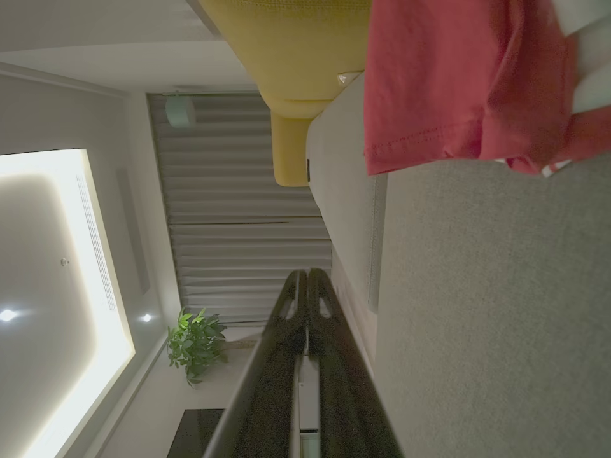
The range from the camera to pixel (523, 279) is 15.8 cm.
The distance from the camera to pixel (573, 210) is 13.2 cm.
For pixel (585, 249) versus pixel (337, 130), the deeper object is pixel (337, 130).
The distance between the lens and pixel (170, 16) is 165.5 cm.
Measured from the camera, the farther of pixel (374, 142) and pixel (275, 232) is pixel (275, 232).
